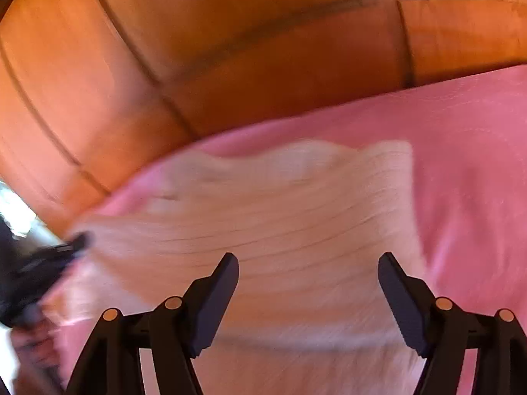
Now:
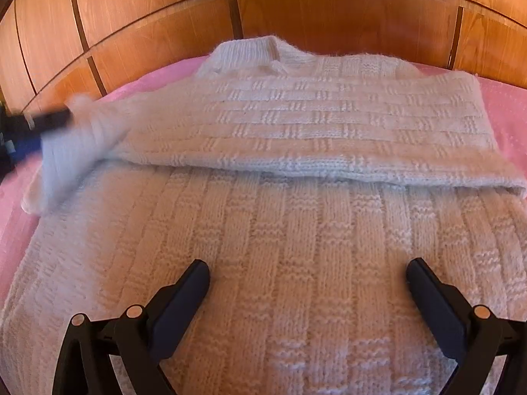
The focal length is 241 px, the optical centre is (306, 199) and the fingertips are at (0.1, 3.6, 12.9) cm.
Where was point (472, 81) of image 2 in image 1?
[394, 151]
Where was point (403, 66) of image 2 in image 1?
[320, 154]
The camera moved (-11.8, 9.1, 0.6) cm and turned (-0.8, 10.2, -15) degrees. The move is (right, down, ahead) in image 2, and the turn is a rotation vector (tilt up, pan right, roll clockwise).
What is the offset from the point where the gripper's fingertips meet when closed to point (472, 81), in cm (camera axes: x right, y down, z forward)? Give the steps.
In image 1: (394, 151)
Lens distortion: too large to triangulate
Depth ≈ 17.2 cm
Right of the camera ≈ 16.2 cm
Down from the camera ≈ -11.6 cm
Offset = (right, down, depth) - fingertips = (16.2, -11.6, 17.2) - (0.1, 3.6, 12.9) = (16.1, -15.2, 4.3) cm
Would closing now pinch that exact spot? no
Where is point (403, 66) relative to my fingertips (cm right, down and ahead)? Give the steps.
In image 1: (320, 154)
Lens distortion: too large to triangulate
Depth ≈ 21.0 cm
Right of the camera ≈ 10.1 cm
Down from the camera ≈ -14.0 cm
Offset = (right, down, depth) - fingertips = (10.1, -14.0, 21.0) - (0.1, 3.6, 12.9) = (10.0, -17.6, 8.1) cm
Would closing now pinch that exact spot? no
